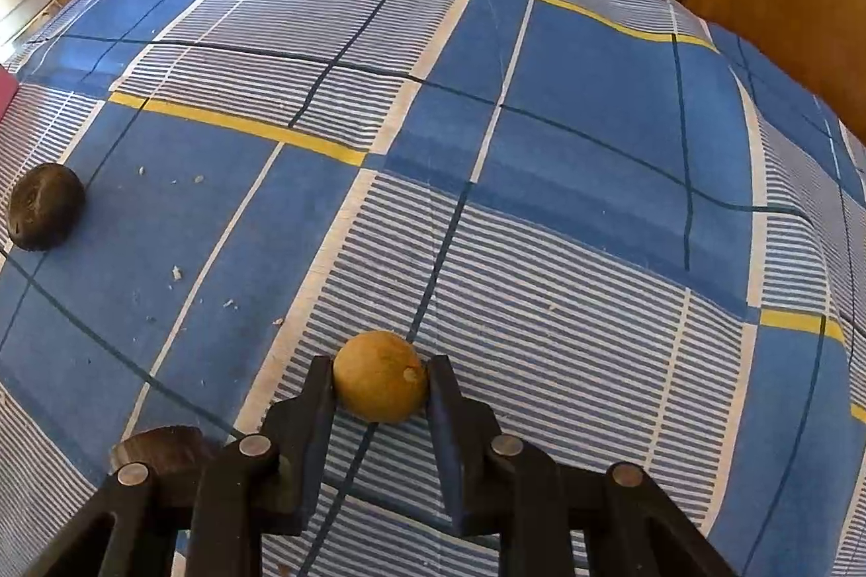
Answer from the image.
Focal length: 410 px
Q: If this photo were flipped vertically, which side of the small tan round fruit @ (x=378, y=372) would the dark round fruit @ (x=47, y=199) appear on, right or left?
A: left
Q: To give the small tan round fruit @ (x=378, y=372) more sideways clearance from the dark round fruit @ (x=47, y=199), which way should the small tan round fruit @ (x=378, y=372) be slid in the image, left or right?
A: right
